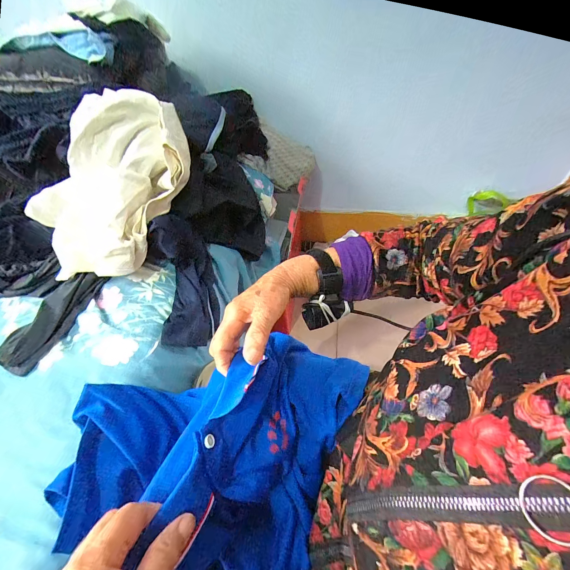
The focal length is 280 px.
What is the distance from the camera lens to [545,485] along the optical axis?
133 millimetres

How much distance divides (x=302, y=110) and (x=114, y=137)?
15.39 inches

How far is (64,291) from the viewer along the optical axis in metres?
0.458

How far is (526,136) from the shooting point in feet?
2.854

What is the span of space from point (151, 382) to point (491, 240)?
0.449 metres

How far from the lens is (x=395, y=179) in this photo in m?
0.931

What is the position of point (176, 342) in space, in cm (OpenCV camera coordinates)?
(-17.5, 9.2, 44.9)

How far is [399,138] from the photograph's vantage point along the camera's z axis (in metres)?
0.711

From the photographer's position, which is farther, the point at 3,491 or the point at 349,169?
the point at 349,169

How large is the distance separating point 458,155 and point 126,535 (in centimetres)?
110.0

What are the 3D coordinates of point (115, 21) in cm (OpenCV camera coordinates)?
(-29.2, -45.5, 48.2)

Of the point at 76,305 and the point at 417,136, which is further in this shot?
the point at 417,136

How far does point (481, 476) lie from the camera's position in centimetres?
15.4

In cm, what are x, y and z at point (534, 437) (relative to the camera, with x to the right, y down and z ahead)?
(12.7, 7.8, 14.2)

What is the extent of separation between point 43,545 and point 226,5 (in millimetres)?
785

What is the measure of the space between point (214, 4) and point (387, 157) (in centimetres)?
53.3

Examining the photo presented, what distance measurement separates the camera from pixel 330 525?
0.281 metres

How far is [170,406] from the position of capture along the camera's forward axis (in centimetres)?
38.1

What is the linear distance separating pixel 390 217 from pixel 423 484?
3.582 ft

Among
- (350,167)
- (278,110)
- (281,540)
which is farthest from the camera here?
(350,167)

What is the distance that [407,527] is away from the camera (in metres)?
0.163

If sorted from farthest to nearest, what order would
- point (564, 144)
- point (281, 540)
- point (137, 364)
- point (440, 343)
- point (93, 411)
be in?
point (564, 144) > point (137, 364) > point (93, 411) > point (281, 540) > point (440, 343)
